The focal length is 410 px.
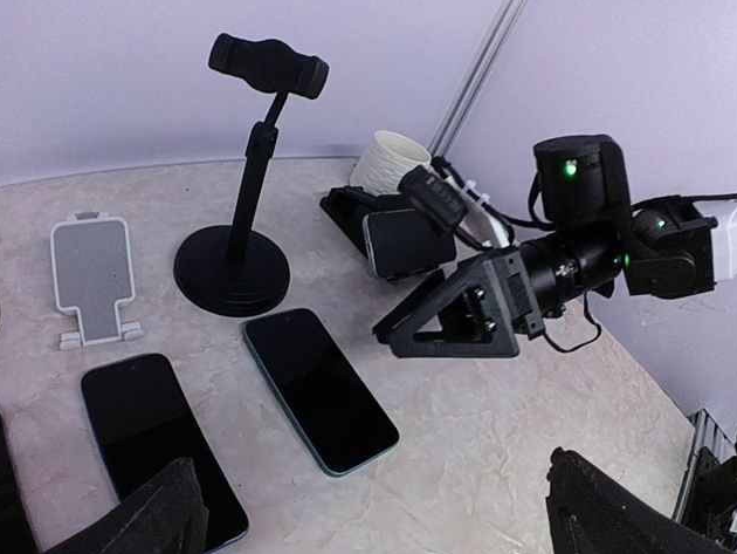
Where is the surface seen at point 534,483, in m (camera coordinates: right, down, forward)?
(0.151, 0.187, 0.324)

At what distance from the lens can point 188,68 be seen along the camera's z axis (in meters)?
0.425

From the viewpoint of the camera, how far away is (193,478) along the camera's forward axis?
0.092 meters

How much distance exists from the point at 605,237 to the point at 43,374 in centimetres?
43.5

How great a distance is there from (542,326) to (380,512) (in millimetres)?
172

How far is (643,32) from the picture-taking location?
0.490m

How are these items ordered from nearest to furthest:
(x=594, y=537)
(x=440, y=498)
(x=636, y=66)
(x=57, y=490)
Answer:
(x=594, y=537) → (x=57, y=490) → (x=440, y=498) → (x=636, y=66)

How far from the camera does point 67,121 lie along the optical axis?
0.366m

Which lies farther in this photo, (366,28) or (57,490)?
(366,28)

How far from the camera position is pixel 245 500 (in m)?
0.234

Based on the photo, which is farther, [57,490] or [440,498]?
[440,498]

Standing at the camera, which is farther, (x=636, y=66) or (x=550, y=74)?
(x=550, y=74)

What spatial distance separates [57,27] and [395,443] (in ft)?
1.697

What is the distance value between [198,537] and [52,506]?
0.608ft

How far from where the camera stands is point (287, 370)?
12.53 inches

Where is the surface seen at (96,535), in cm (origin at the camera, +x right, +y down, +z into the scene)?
(-5.1, 4.8, 5.5)

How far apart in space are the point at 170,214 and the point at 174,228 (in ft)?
0.084

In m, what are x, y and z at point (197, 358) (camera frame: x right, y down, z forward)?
(-0.134, 0.064, 0.300)

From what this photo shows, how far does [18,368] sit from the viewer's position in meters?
0.221

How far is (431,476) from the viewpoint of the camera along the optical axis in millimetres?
299

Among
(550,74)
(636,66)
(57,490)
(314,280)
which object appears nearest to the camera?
(57,490)

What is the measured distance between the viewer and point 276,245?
43.8cm

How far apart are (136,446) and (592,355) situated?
0.548m
